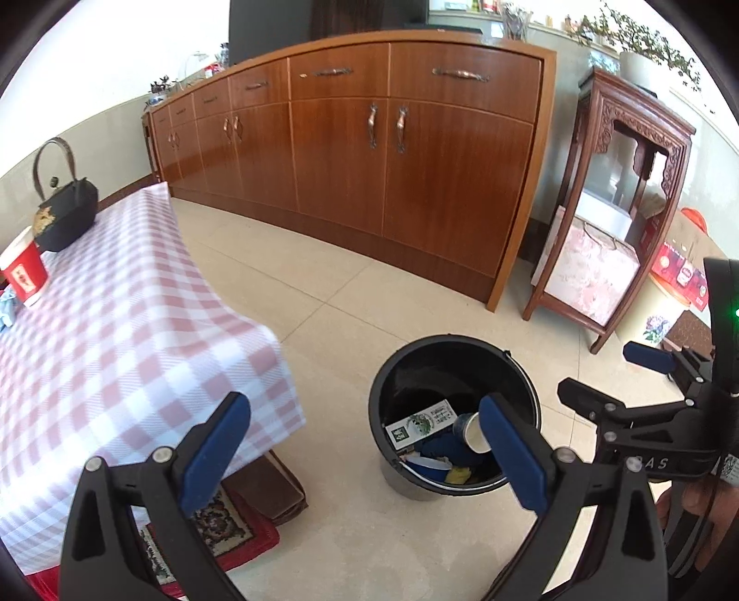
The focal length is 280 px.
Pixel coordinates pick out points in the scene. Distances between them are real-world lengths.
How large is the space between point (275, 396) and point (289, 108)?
0.973 m

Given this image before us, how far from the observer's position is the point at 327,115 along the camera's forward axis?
27.85 inches

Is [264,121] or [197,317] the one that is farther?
[264,121]

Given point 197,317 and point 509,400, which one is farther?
point 509,400

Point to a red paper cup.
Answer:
(26, 271)

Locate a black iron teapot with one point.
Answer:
(65, 213)

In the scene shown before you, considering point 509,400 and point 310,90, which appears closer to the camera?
point 509,400

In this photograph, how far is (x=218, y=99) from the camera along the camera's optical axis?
86.3 cm

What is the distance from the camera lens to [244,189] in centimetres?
114.7

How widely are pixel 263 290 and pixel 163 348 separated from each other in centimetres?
78.1

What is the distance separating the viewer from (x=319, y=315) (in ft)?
2.598

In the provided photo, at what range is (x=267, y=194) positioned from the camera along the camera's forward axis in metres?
1.079

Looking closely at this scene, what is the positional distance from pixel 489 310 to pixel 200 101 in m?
1.586

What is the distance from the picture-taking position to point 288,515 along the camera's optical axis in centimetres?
34.5

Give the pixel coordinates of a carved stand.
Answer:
(614, 199)

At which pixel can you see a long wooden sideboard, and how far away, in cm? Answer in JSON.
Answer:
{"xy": [370, 153], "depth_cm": 72.4}

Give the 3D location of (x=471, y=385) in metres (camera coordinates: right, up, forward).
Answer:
(0.192, -0.121, 0.454)

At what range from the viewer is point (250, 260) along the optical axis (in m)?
1.000

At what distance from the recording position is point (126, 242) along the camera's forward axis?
21.9cm

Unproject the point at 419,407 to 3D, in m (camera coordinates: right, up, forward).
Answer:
(0.112, -0.178, 0.519)

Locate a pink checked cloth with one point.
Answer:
(116, 324)

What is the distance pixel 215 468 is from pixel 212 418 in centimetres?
1.8
